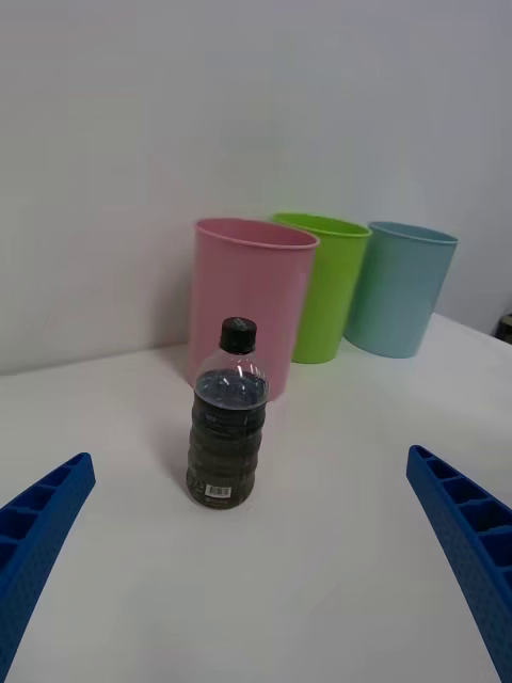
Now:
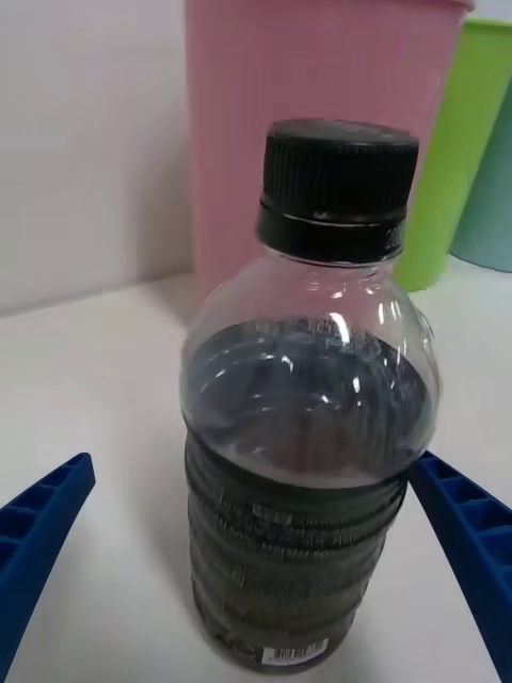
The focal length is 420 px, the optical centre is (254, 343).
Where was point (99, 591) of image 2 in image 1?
[142, 477]
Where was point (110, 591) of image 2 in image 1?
[147, 477]
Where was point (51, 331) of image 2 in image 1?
[103, 371]
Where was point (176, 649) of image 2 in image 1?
[175, 496]
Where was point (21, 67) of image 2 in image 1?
[112, 240]
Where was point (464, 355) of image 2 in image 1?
[334, 399]
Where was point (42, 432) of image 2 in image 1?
[107, 419]
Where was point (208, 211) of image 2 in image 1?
[199, 317]
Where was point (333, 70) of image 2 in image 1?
[255, 270]
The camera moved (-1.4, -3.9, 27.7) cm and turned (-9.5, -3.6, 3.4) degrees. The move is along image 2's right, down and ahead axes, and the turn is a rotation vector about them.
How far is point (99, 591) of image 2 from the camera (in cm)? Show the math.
Match in image 1: (142, 477)
Lens distortion: small
With the camera's turn undone = (142, 477) rotated by (9.5, 3.6, -3.4) degrees = (179, 407)
Shift in y = 407 - 591 = -184 px
Pixels from centre = 407 - 343 = 64 px
Depth = (focal length * move down - pixels from centre * move ahead) / shift = (420 * (-3.9) - 64 * 27.7) / (-184) = (-1638 - 1772.8) / (-184) = -3410.8 / (-184) = 18.5 cm
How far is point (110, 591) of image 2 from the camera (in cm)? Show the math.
Match in image 1: (147, 477)
Lens distortion: small
With the camera's turn undone = (147, 477) rotated by (9.5, 3.6, -3.4) degrees = (184, 407)
Shift in y = 407 - 591 = -184 px
Pixels from centre = 407 - 343 = 64 px
Depth = (focal length * move down - pixels from centre * move ahead) / shift = (420 * (-3.9) - 64 * 27.7) / (-184) = (-1638 - 1772.8) / (-184) = -3410.8 / (-184) = 18.5 cm
